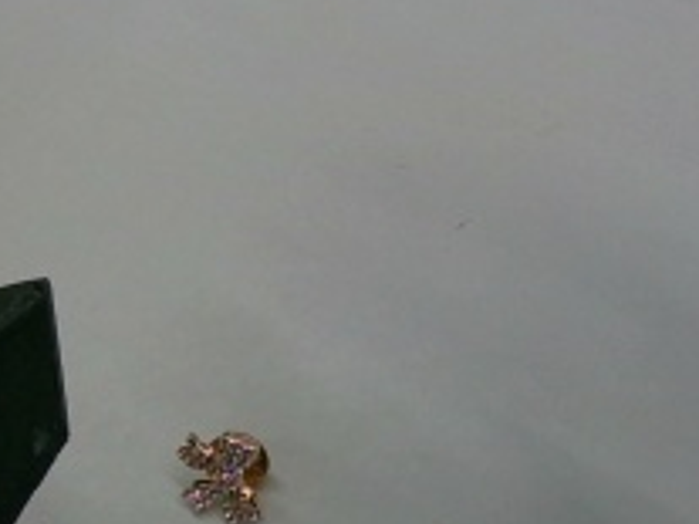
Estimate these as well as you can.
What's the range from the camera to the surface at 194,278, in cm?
about 15.5cm
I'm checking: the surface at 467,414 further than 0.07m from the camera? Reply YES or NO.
YES
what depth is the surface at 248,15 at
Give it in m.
about 0.211m
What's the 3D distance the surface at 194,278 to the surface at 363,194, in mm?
about 43mm
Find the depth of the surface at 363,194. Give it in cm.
about 16.8cm
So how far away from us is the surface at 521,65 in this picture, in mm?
about 196mm
